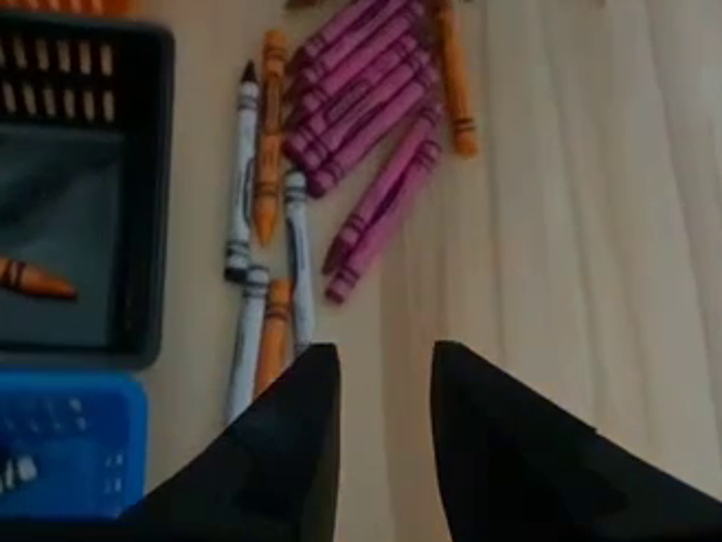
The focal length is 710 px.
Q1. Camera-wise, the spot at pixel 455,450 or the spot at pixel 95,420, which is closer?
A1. spot at pixel 455,450

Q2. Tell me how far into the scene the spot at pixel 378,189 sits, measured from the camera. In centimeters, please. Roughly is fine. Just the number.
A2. 28

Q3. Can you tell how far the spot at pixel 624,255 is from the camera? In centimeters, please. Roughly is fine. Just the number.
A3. 31

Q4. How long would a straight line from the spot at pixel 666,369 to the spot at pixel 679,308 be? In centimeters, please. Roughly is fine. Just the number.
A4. 3

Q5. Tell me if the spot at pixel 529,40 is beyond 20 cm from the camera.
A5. yep

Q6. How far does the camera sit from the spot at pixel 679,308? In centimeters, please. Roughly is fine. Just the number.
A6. 31

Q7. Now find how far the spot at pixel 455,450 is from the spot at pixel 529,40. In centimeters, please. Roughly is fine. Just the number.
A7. 28

